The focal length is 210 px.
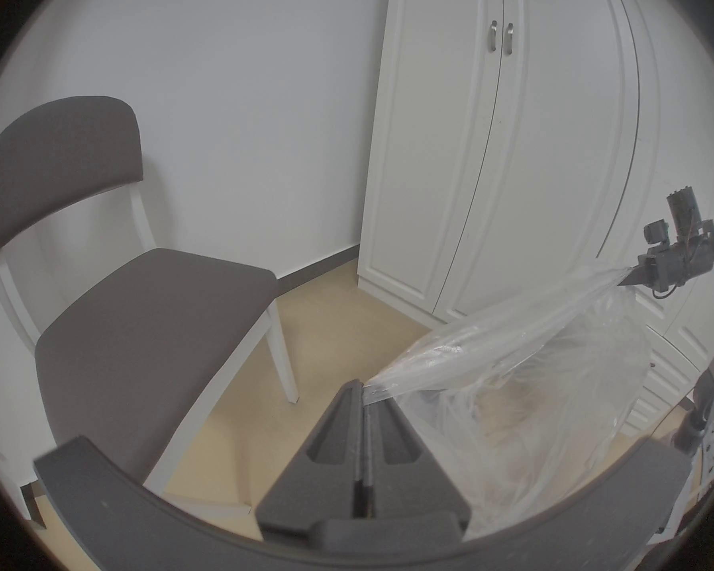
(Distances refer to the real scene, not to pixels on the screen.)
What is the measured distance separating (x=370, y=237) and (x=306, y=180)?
0.355 metres

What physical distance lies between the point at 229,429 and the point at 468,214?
3.086 feet

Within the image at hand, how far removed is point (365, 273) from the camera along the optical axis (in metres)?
0.960

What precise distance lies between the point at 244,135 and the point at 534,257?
0.946 m

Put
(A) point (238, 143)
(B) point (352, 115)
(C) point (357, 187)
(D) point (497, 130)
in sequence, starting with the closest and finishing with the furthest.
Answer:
1. (D) point (497, 130)
2. (A) point (238, 143)
3. (B) point (352, 115)
4. (C) point (357, 187)

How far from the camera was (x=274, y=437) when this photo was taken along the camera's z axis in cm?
46.2

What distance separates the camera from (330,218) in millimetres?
969

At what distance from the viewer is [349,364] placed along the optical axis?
2.259ft

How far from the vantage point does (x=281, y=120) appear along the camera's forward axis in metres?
0.551

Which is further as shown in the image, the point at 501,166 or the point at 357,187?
the point at 357,187

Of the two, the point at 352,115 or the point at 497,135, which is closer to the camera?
the point at 497,135

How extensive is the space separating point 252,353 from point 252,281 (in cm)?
49.7

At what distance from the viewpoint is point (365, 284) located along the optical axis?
1004mm

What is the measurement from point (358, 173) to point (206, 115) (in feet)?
2.387

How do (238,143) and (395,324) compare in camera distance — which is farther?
(395,324)

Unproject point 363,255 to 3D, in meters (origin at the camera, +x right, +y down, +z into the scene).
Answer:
(0.029, -0.137, 0.919)

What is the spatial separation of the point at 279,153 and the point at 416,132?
0.469m

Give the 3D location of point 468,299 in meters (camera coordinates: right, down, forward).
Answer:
(0.393, 0.051, 0.671)

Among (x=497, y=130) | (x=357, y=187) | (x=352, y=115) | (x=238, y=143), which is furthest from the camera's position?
(x=357, y=187)

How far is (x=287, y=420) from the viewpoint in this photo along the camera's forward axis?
1.668 ft

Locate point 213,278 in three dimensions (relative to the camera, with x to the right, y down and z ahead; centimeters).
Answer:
(-23.1, -1.0, 29.1)

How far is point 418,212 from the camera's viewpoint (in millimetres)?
662

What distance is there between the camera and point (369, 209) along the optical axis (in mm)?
795
